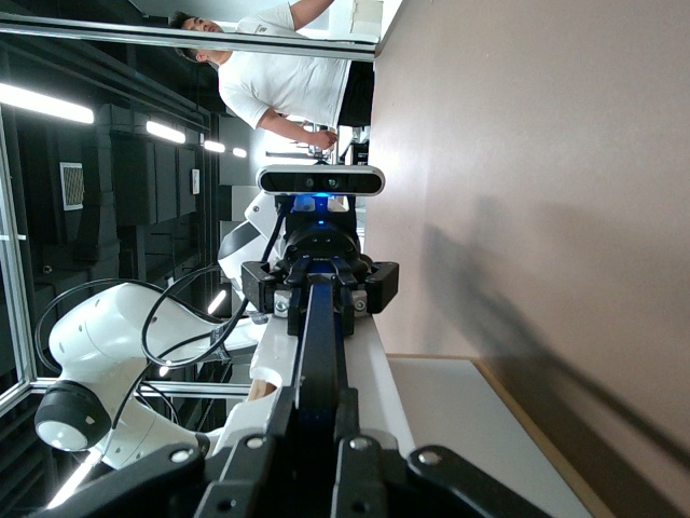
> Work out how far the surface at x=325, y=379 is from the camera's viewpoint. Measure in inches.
Approximately 5.8 inches.
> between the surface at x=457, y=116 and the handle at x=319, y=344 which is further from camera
The farther one is the surface at x=457, y=116.
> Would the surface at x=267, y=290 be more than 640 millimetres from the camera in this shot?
No
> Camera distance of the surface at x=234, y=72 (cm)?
Estimated at 190.0 centimetres.
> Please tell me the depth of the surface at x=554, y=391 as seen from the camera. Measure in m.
Somewhere near 0.275 metres.
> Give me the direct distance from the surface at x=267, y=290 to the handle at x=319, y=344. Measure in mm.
roughly 132 millimetres
